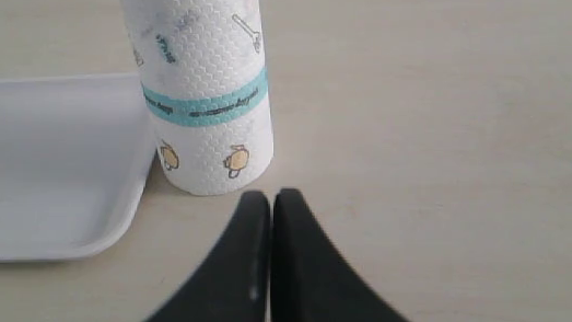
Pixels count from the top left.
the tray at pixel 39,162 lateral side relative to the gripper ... left
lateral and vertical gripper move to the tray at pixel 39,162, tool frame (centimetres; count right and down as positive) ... [-17, 12]
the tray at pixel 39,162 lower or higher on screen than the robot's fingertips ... higher
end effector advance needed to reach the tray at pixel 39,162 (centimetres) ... 26
